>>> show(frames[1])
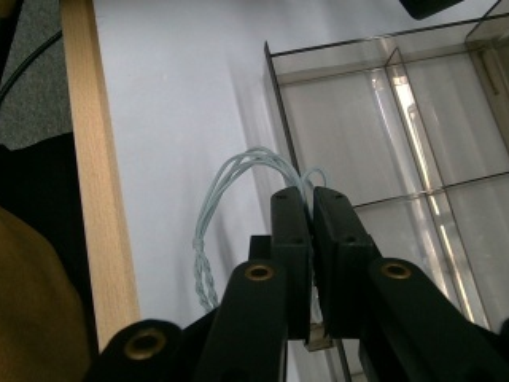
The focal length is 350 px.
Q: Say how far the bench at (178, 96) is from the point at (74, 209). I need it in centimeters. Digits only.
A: 15.2
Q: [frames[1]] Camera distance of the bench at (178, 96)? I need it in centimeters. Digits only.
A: 17.7
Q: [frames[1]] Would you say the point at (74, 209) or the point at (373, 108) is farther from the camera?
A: point at (74, 209)
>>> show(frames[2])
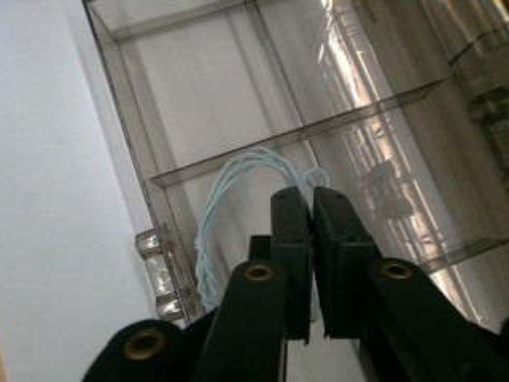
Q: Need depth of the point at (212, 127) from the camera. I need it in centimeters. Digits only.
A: 15.8
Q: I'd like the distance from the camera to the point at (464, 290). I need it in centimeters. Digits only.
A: 15.0
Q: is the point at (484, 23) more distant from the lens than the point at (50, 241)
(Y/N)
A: N
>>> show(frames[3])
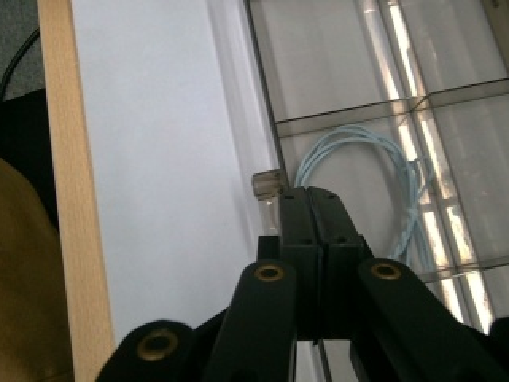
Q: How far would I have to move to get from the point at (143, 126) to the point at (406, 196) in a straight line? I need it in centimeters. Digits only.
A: 12.0
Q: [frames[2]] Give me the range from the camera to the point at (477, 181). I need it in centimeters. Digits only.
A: 15.3
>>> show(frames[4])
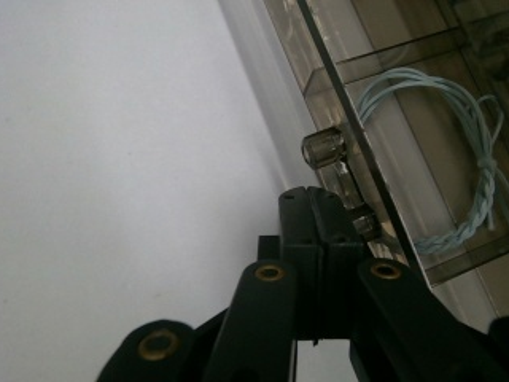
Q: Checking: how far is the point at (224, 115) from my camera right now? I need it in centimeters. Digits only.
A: 12.3
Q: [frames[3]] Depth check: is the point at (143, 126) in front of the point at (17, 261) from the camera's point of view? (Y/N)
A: Y
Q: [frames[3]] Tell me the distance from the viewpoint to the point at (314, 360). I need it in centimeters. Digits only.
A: 13.3
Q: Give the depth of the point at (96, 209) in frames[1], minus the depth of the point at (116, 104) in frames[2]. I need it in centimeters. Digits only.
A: 2.9
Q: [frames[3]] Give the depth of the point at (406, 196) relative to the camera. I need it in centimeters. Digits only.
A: 14.9
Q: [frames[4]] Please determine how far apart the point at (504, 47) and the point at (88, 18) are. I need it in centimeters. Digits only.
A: 12.9
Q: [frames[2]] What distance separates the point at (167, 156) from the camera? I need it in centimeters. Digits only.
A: 15.6
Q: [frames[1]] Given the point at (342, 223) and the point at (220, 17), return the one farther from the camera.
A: point at (220, 17)
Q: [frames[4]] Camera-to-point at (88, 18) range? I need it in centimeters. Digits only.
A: 12.6
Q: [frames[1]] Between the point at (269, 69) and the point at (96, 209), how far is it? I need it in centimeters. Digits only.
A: 11.4
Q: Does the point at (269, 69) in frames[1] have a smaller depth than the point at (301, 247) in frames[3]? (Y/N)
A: N
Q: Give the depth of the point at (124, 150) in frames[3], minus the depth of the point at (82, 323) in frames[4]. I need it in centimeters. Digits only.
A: 4.6
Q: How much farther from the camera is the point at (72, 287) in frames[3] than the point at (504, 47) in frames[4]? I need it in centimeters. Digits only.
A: 9.4
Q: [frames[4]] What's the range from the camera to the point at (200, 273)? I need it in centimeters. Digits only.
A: 11.3
